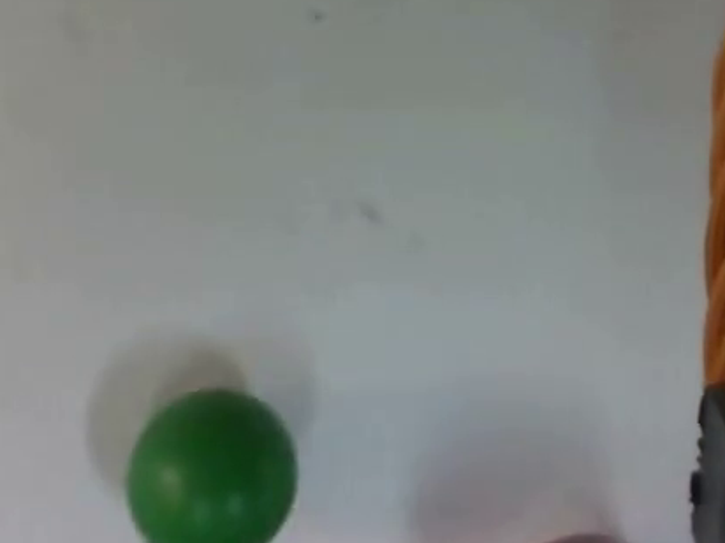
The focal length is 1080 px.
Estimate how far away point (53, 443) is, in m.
0.283
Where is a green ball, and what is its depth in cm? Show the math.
Location: (212, 471)
Edge pixels: (127, 477), (296, 477)
Span in pixels = 296 - 127 = 169 px
Real span ≈ 4.3 cm
Distance = focal length × real span / span in pixels = 1080 × 4.3 / 169 = 27.5 cm
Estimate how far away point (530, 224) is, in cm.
33.4
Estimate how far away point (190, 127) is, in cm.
29.0
